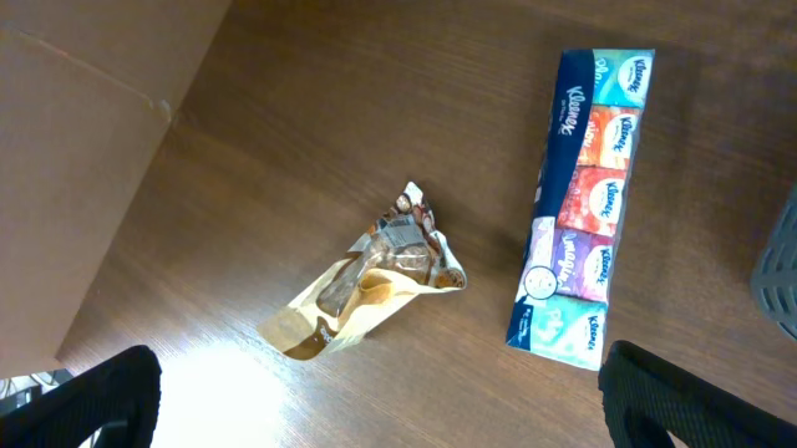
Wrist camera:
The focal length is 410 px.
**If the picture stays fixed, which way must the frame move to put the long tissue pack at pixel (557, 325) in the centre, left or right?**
right

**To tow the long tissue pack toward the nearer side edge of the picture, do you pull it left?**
no

